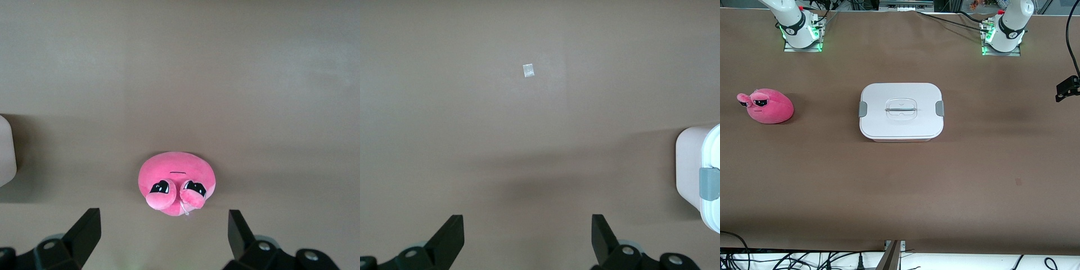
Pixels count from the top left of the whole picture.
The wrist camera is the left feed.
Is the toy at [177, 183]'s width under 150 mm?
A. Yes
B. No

B

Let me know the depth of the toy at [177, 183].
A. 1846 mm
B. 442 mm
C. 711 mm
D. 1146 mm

B

